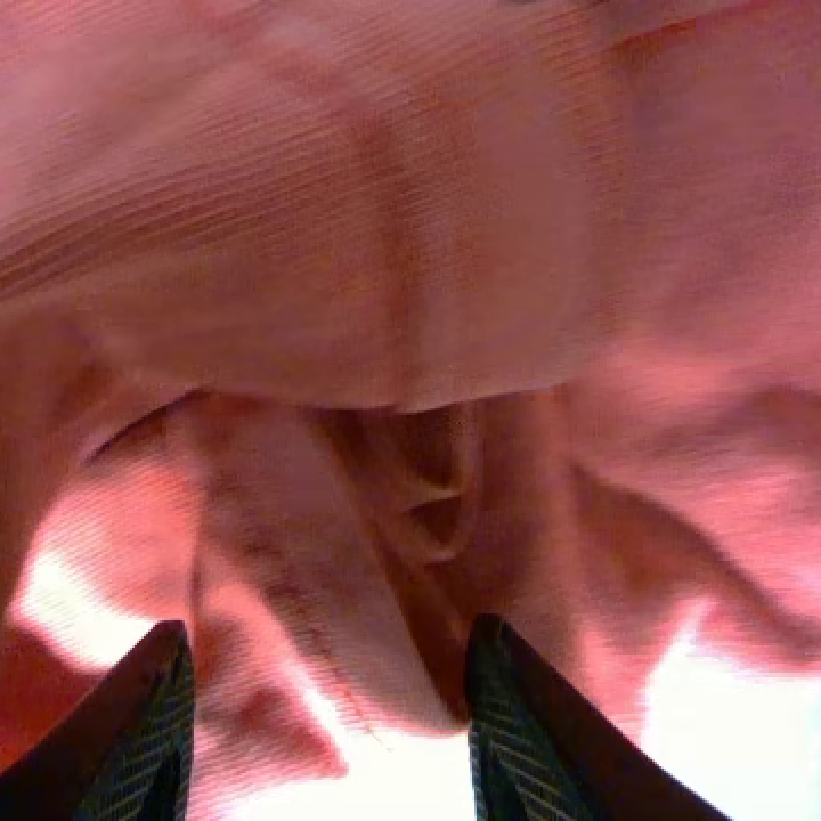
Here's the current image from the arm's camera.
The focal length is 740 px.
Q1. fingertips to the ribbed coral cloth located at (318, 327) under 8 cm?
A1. yes

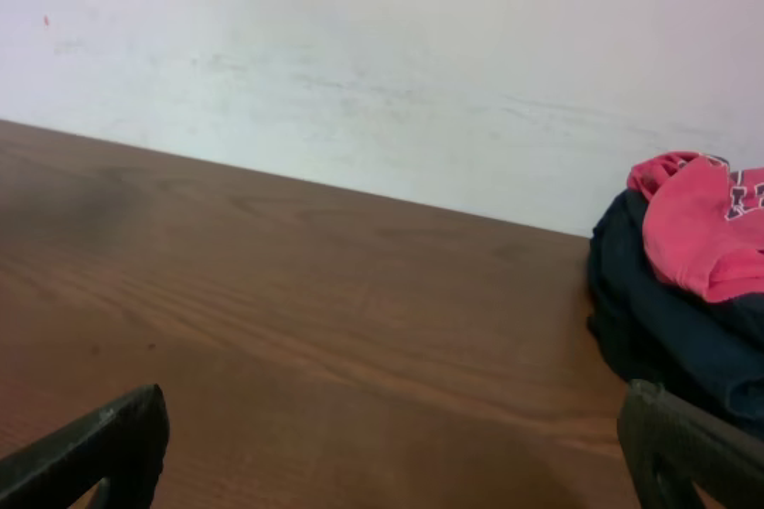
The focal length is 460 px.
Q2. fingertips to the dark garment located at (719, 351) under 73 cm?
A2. yes

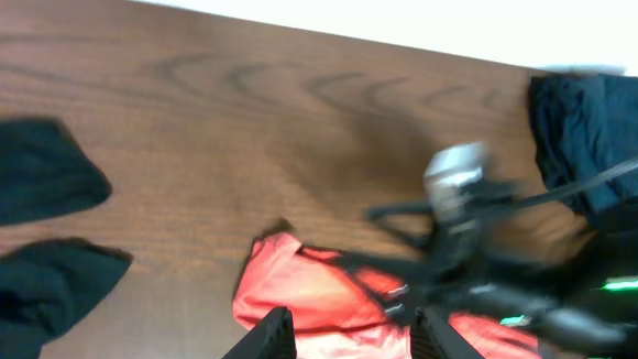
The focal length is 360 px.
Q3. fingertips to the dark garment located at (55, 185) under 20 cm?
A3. no

